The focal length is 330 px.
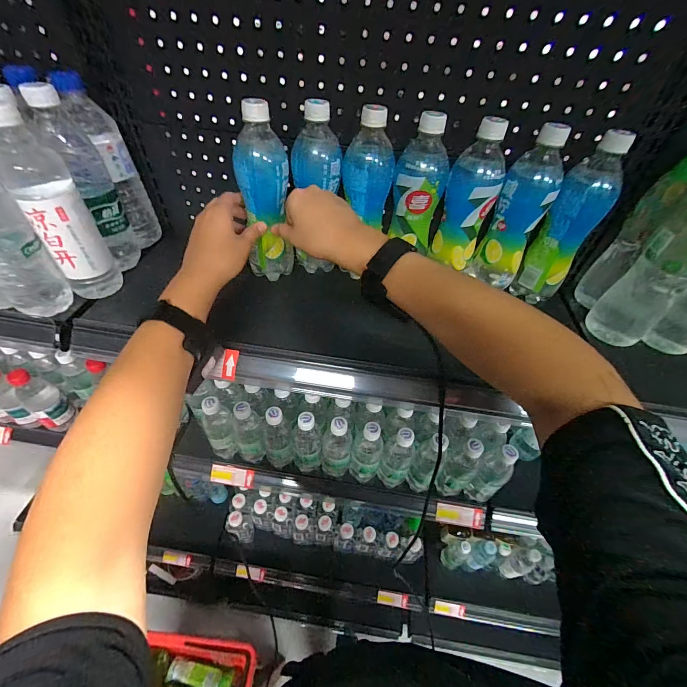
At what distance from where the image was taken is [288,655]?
46.52 inches

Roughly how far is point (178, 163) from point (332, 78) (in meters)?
0.26

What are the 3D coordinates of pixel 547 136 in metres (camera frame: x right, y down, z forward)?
(0.243, -0.246, 0.387)

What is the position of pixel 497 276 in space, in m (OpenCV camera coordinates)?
(0.229, -0.099, 0.484)

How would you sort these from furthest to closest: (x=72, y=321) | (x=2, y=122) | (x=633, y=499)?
(x=72, y=321) > (x=2, y=122) > (x=633, y=499)

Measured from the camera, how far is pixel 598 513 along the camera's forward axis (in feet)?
0.84

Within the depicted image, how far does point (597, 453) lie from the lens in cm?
25.4

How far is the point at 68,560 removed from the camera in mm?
213

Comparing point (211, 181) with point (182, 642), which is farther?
point (182, 642)

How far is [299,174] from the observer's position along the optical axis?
426 millimetres

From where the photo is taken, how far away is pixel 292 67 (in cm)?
39.9

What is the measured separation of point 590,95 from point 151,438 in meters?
0.59

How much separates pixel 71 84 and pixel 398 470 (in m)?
0.76

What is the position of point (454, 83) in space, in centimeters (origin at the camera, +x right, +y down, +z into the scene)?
(13.4, -31.1, 39.1)

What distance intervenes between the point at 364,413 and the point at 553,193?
1.541ft

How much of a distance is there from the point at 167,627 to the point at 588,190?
170.1 centimetres

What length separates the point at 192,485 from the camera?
1.11m

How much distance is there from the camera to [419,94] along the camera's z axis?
0.40 m

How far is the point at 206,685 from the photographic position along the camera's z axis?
2.472ft

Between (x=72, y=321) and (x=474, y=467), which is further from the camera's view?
(x=474, y=467)

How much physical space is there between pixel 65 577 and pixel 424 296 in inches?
13.84

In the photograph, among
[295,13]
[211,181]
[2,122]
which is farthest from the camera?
[211,181]

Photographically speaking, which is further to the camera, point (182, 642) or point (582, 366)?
point (182, 642)
